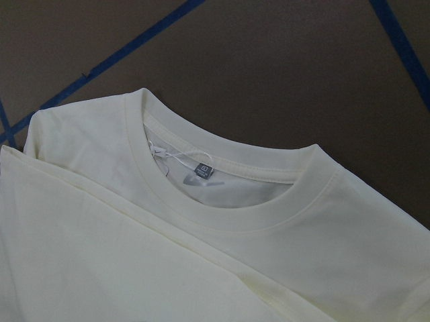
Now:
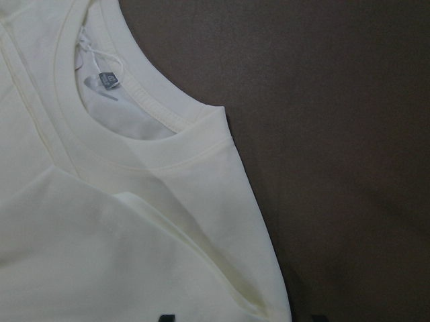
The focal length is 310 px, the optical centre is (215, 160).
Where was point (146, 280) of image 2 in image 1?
[113, 287]
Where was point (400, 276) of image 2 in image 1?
out of view
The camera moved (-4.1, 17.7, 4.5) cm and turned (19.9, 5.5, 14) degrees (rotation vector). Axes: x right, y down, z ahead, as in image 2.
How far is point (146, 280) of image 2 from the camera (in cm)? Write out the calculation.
Same point in image 1: (113, 287)
Lens distortion: small
With the camera's turn undone = (113, 287) rotated by (-19.9, -5.5, -14) degrees = (107, 484)
Disparity in y = 484 - 280 = 204 px
Pixels from centre = 484 - 160 = 324 px
Depth = (focal length · move down - pixels from centre · move ahead) / disparity = (310 · 17.7 - 324 · 4.5) / 204 = (5487 - 1458) / 204 = 4029 / 204 = 19.8 cm
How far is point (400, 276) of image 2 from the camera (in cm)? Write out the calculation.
Same point in image 1: out of view, so can't triangulate
Estimated depth ≈ 16.1 cm
